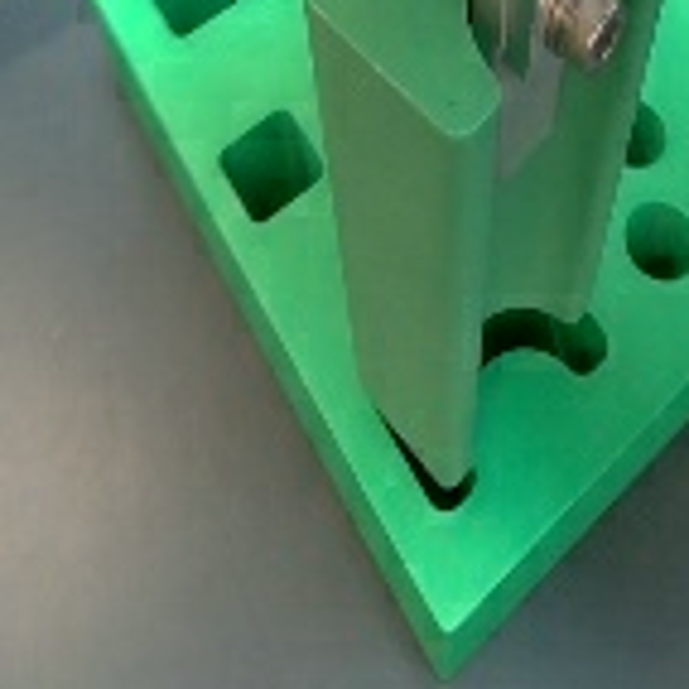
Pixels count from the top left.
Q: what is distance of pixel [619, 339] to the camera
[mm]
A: 205 millimetres
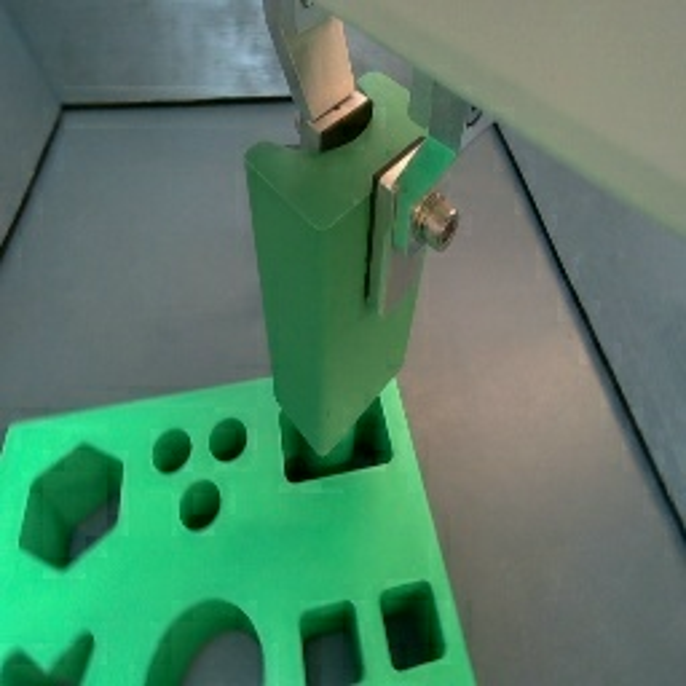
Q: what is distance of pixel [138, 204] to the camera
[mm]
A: 415 millimetres
